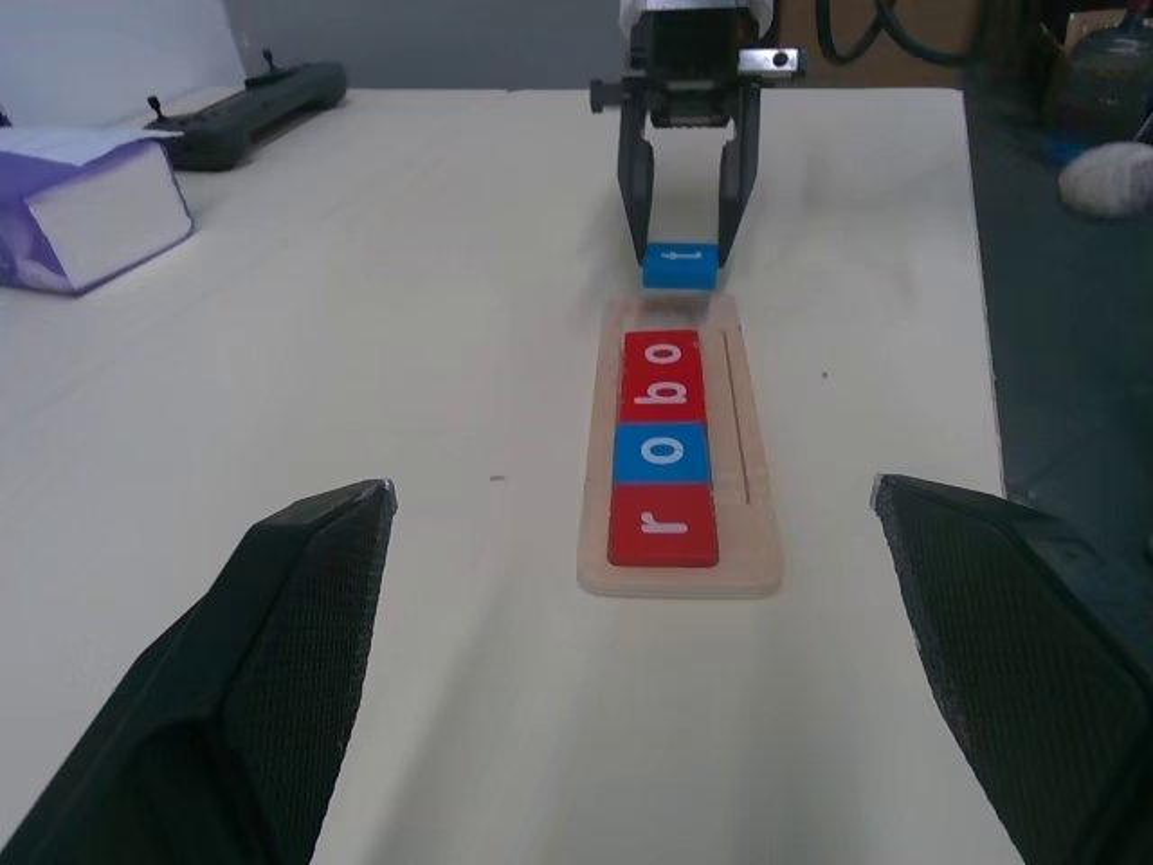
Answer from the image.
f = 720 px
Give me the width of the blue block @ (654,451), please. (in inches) 1.2 inches
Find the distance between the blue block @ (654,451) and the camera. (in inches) 9.7 inches
